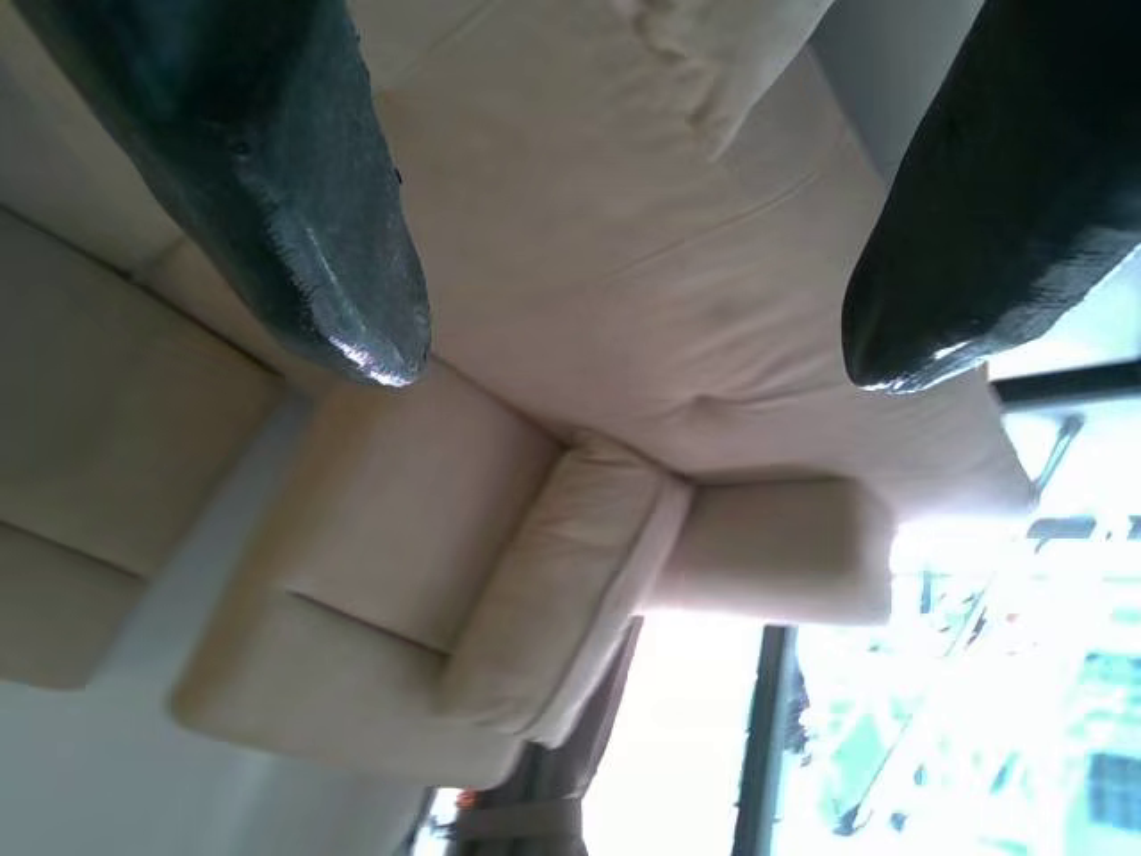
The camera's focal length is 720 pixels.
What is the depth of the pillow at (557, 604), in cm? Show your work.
Physical size ≈ 44.9 cm
Edge pixels: (490, 726), (639, 458)
Size in pixels = √((639 - 490)² + (726 - 458)²) = 307 px
Depth = focal length · physical size / size in pixels = 720 · 44.9 / 307 = 105.3 cm
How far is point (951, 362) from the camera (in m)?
0.085
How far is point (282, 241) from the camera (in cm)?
6.2
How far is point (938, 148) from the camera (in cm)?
7.6
